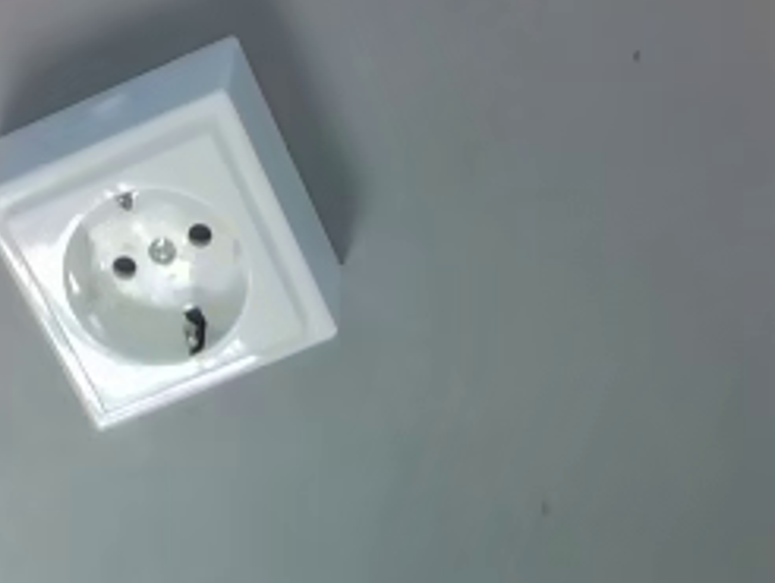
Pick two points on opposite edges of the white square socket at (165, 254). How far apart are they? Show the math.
Physical size ~ 7.1 cm
Endpoints: (97, 98), (223, 384)
Size in the image = sqrt((223 - 97)**2 + (384 - 98)**2) = 313 px
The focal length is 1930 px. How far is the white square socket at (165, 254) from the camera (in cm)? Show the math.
Distance = focal length * physical size / size in the image = 1930 * 7.1 / 313 = 43.8 cm
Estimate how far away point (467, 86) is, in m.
0.449
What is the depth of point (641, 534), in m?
0.504
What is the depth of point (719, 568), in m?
0.510
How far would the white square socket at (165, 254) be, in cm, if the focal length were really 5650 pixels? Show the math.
Distance = focal length * physical size / size in the image = 5650 * 7.1 / 313 = 128.2 cm
